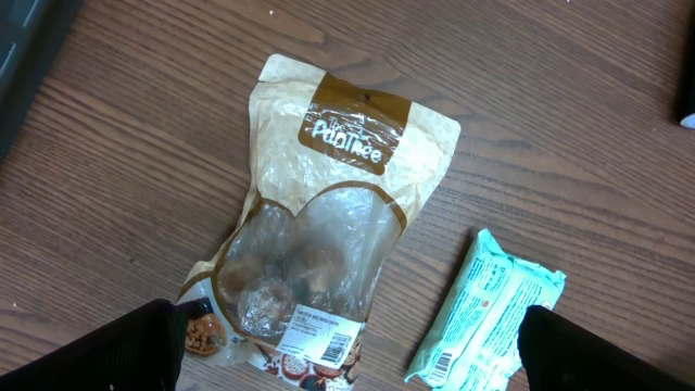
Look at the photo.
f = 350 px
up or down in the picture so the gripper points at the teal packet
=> Down.
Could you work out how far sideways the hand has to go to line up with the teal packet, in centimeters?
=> Right: 8.9 centimetres.
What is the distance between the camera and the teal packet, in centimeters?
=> 26.3 centimetres.
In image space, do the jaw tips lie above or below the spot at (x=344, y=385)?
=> Above.
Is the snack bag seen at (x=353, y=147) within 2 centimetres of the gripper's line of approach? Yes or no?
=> Yes.
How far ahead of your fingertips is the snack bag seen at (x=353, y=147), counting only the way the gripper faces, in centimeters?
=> 17.2 centimetres.
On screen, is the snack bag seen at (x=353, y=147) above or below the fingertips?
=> Above.
